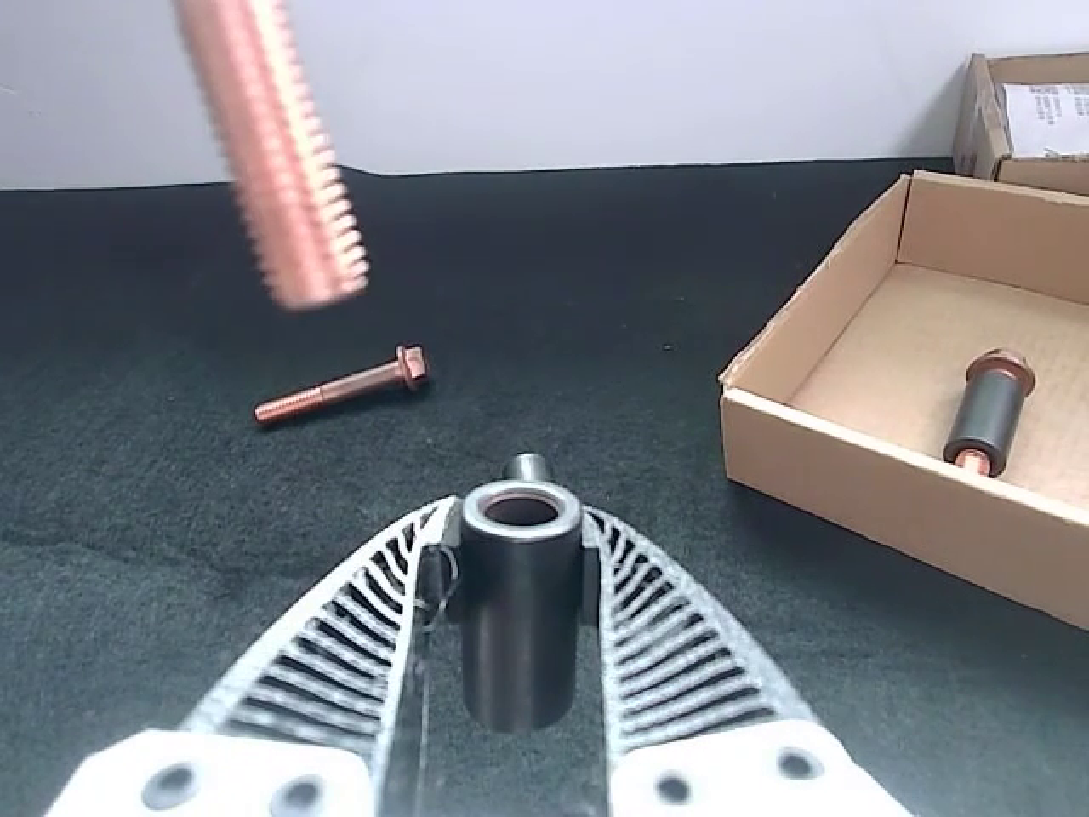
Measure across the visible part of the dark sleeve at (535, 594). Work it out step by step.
Actual span ≈ 2.0 cm
Opposite edges: (458, 590), (581, 597)
Span in pixels = √((581 − 458)² + (597 − 590)²) = 123 px
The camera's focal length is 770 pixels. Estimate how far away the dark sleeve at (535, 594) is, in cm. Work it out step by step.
Distance = focal length × actual span / span in pixels = 770 × 2.0 / 123 = 12.5 cm
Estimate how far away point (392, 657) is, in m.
0.10
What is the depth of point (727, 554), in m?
0.25
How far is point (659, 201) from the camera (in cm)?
42.7
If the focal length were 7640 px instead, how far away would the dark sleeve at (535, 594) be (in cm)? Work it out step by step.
Distance = focal length × actual span / span in pixels = 7640 × 2.0 / 123 = 124.2 cm
